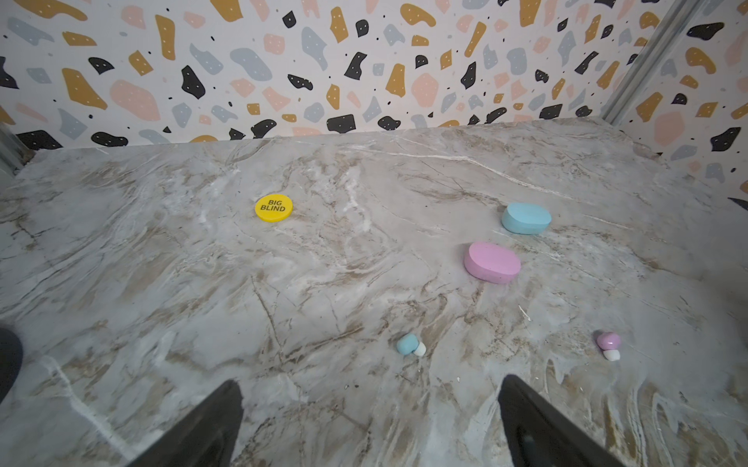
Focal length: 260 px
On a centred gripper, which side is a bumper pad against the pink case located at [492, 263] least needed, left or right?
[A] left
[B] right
A
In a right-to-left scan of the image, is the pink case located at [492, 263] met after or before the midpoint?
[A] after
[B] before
B
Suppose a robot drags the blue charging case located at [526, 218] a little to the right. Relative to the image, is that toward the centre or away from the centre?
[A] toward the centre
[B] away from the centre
B
